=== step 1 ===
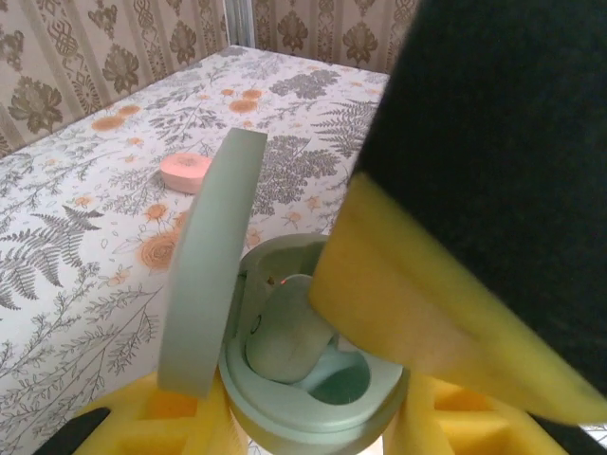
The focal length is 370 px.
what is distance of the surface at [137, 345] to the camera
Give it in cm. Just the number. 25.9
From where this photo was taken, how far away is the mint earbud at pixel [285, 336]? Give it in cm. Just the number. 6.8
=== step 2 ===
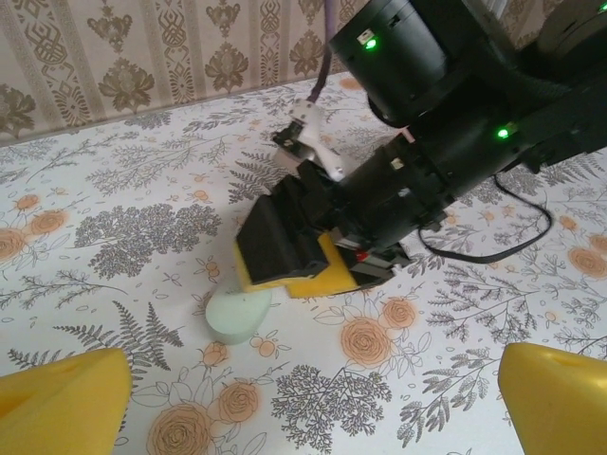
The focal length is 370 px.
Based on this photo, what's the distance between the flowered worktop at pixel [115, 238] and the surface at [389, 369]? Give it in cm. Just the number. 26.6
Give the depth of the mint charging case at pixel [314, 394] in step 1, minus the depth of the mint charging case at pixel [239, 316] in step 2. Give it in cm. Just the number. -20.2
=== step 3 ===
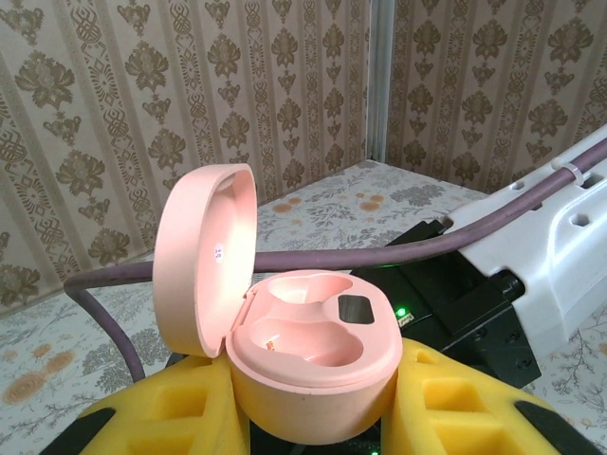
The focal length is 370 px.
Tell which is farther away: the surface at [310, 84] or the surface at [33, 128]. surface at [310, 84]
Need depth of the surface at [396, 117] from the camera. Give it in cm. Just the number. 96.4
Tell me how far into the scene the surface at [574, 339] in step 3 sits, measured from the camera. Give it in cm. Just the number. 44.7
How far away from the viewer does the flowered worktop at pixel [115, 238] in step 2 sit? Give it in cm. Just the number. 34.0
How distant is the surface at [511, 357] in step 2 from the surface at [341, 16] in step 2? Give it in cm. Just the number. 63.0
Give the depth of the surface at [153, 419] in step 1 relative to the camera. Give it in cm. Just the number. 6.5
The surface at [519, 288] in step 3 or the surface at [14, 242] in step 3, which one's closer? surface at [519, 288] in step 3
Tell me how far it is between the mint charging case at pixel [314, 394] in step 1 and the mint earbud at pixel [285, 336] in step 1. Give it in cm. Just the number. 1.3
